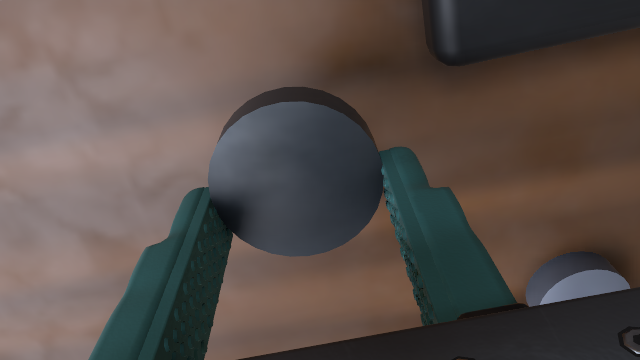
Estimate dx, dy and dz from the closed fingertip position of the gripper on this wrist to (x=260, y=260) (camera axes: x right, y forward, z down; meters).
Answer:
(-0.023, 0.072, 0.034)

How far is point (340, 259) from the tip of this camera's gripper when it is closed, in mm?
82

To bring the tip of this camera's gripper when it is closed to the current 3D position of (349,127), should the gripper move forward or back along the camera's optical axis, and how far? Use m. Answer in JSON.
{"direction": "back", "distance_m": 0.021}

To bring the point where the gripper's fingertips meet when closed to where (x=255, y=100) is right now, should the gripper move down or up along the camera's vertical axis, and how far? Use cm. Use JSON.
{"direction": "up", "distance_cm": 2.8}

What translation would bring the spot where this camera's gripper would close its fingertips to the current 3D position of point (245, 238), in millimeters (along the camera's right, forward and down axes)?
(-18, -5, 14)

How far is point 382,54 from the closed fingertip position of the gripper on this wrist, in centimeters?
6.7

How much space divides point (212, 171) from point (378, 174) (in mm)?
48

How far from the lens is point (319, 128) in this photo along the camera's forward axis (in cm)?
12.9

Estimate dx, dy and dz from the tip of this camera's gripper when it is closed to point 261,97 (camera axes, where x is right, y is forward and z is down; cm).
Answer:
(-1.1, -1.5, -2.9)

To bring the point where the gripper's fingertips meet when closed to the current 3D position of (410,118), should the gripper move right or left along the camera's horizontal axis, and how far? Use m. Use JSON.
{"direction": "right", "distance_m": 0.043}

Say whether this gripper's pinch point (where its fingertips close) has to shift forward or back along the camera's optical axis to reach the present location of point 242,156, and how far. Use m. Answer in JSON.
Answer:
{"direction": "back", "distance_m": 0.021}

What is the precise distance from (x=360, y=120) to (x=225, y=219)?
0.051m

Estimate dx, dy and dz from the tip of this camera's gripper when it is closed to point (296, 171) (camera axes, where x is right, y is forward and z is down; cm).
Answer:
(-0.1, -1.9, -0.7)

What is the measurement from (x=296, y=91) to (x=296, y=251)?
0.164ft

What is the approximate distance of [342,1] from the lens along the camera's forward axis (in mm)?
172

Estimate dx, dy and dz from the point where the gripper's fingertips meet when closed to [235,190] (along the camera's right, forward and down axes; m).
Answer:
(-0.019, -0.016, -0.002)

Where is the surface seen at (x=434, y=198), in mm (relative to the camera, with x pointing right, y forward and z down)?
(28, 114, 4)

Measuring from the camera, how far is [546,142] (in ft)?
0.658

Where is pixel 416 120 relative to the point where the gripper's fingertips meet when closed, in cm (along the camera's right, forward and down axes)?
(4.5, 4.1, -2.9)

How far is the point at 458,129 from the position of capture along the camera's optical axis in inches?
7.73
